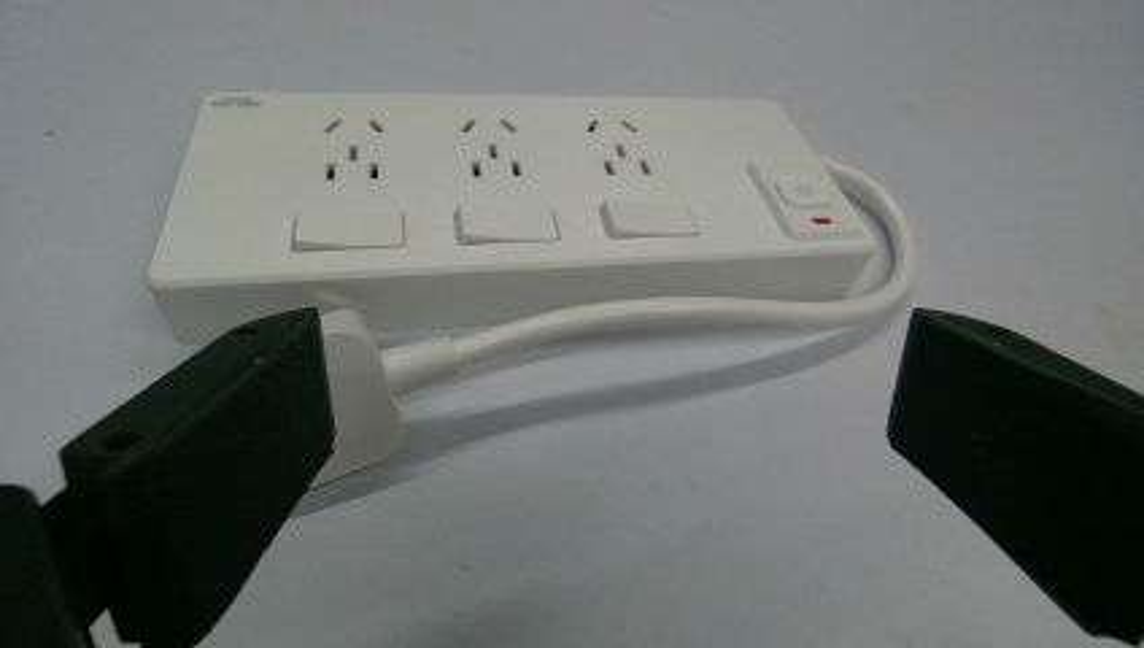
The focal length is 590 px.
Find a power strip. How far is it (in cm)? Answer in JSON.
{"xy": [430, 211], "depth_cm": 17.3}
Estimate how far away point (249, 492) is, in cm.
7.1
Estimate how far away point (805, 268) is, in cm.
18.9
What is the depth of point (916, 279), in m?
0.22
